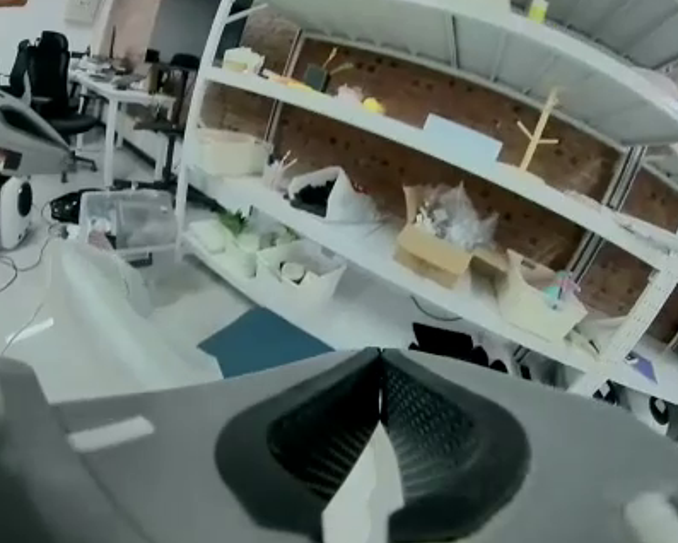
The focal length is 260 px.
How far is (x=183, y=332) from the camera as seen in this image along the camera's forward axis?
101.4 cm

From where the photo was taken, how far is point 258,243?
1250mm

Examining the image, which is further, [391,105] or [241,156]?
[391,105]

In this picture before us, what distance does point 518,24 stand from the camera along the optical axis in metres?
0.376

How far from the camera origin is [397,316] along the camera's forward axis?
4.249ft

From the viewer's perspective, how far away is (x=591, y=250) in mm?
915

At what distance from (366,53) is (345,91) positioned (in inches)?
24.95

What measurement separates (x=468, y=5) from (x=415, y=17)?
0.248 metres

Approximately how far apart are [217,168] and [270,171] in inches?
8.81

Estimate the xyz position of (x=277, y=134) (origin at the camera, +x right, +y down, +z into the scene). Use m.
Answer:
(-0.425, -0.872, 1.524)

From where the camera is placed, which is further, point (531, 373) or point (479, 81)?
point (531, 373)

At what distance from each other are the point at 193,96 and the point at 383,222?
3.503 ft

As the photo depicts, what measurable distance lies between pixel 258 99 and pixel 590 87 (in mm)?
1841

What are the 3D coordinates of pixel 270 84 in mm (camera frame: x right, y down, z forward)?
(-269, -648, 770)

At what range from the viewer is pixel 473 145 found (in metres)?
0.612

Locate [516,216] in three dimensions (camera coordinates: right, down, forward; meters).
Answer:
(0.909, -0.262, 1.105)

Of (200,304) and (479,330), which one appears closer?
(200,304)

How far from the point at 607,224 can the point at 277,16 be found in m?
2.138

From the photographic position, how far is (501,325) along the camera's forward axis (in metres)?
0.717

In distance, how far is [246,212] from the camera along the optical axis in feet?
5.989

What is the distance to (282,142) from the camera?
1557mm
